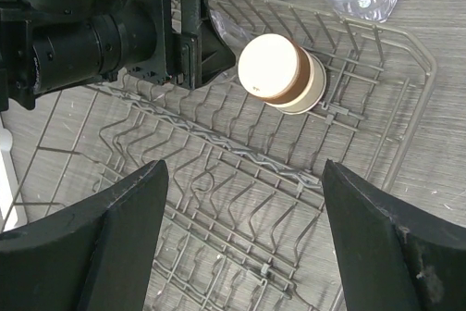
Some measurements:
<question>Camera distance of the dish rack? Answer in a sentence.</question>
<answer>I'd say 0.433 m.</answer>
<question>Along the viewing direction, how far away is the tan-brown opaque cup? Tell me briefly.</question>
<answer>0.350 m from the camera.</answer>
<question>will need to grip the tan-brown opaque cup, how wide is it
Tell me briefly.</question>
<answer>Looks like 0.063 m.</answer>
